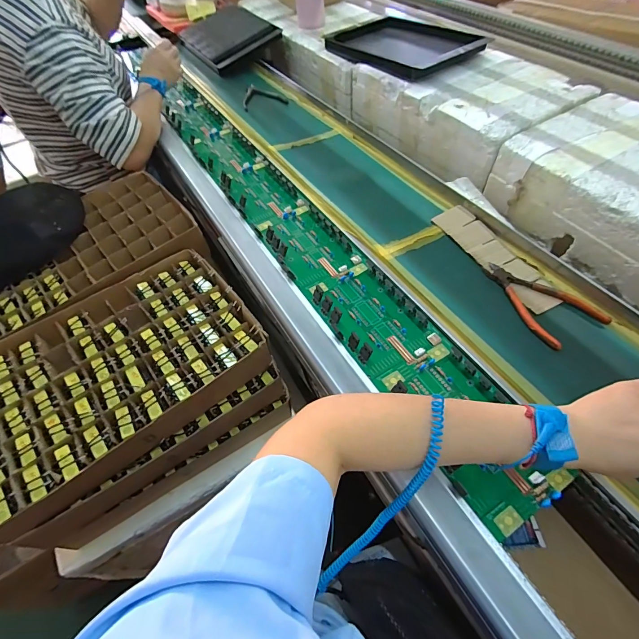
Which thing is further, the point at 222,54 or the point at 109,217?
the point at 222,54

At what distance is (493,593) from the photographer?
30.6cm

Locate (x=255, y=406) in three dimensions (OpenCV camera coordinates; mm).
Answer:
(-107, 146, 595)

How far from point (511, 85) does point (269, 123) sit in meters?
0.536

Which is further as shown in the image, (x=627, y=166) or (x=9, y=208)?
(x=9, y=208)

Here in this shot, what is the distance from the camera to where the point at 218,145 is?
81.1 cm

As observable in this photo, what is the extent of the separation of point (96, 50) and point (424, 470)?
980 millimetres

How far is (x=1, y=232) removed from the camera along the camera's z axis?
62.4 centimetres

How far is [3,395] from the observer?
1.593 ft

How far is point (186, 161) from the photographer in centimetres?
75.4

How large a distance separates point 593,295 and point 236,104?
886mm

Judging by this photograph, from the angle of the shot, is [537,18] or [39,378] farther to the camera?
[537,18]

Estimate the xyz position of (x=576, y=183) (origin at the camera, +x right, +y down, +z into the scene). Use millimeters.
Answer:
(398, -211, 550)

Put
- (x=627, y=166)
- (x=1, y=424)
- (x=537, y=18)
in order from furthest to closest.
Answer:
(x=537, y=18)
(x=627, y=166)
(x=1, y=424)

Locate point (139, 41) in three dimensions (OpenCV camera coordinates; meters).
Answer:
(-0.684, -1.056, 1.347)

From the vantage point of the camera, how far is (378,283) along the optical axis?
0.540 m

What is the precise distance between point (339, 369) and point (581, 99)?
0.727m

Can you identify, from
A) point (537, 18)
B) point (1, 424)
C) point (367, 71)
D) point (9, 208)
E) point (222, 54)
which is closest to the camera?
point (1, 424)

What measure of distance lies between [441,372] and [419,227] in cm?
27.7

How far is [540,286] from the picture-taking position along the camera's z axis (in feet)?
1.642

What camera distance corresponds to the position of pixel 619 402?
296 millimetres

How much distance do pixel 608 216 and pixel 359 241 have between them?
0.369 meters

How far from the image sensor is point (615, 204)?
517mm
